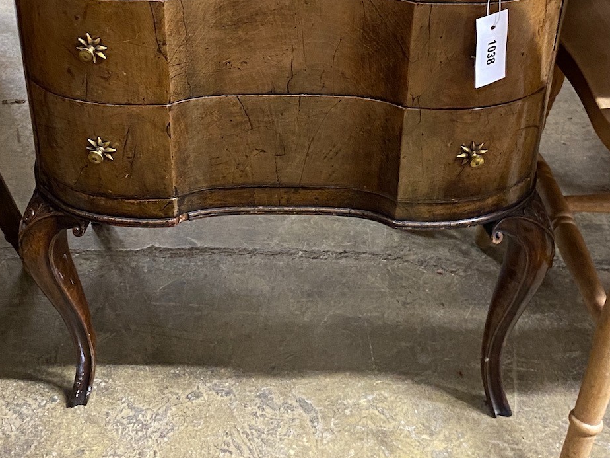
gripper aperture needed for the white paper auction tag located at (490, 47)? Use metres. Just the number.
0.03
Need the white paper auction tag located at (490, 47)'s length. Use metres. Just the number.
0.07
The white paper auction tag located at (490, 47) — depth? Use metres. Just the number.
1.27
